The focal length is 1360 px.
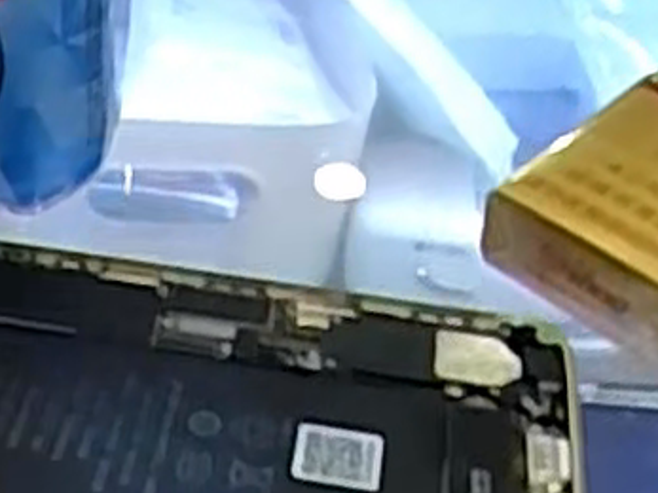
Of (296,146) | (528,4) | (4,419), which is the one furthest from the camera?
(528,4)

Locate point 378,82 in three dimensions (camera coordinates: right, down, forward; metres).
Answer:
(0.023, -0.077, 0.640)

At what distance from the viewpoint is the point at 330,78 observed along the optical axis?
26.06 inches

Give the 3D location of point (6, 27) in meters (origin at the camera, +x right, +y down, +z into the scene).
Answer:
(-0.066, -0.045, 0.276)

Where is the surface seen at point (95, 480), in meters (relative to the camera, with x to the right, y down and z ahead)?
(-0.043, 0.043, 0.249)

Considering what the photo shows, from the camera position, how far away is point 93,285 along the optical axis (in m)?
0.291

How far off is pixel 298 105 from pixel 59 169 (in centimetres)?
33.9

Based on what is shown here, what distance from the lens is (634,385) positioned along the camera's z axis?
2.302 ft

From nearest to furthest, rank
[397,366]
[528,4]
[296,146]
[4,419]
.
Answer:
1. [4,419]
2. [397,366]
3. [296,146]
4. [528,4]

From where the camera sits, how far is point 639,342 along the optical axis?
68.9 centimetres

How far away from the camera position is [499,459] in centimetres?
26.5

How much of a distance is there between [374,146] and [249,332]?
1.369ft

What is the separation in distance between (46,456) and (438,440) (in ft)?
0.248

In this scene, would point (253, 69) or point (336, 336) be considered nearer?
point (336, 336)

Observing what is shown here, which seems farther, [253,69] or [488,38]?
[488,38]

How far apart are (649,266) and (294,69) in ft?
1.346

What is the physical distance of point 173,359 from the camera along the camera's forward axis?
274 mm

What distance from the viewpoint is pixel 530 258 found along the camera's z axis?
304 millimetres

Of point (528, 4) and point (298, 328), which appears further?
point (528, 4)

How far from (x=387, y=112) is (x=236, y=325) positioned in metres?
0.395

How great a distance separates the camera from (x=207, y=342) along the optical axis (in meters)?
0.280

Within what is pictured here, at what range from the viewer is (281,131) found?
24.46 inches

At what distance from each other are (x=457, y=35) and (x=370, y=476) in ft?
2.376
